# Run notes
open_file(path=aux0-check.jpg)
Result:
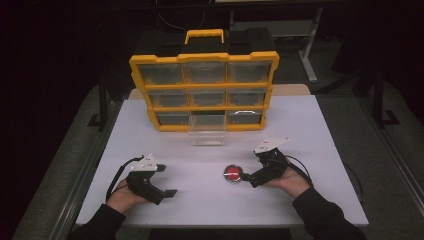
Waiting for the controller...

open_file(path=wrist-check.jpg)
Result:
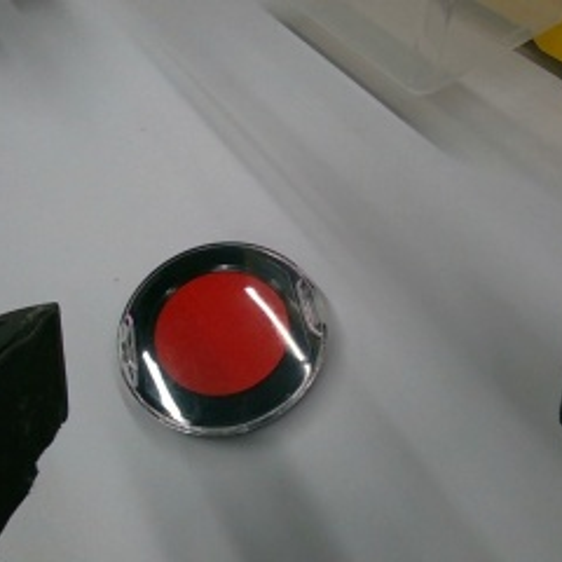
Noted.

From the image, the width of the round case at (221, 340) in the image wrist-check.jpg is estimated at 6 cm.
